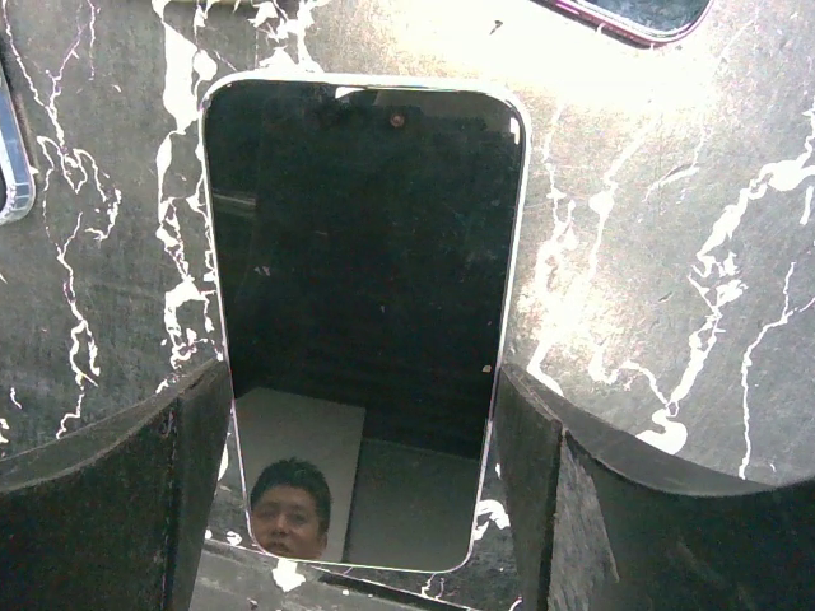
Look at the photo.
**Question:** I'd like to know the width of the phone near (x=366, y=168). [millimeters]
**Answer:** 74 mm

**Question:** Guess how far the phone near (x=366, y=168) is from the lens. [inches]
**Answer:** 5.1 in

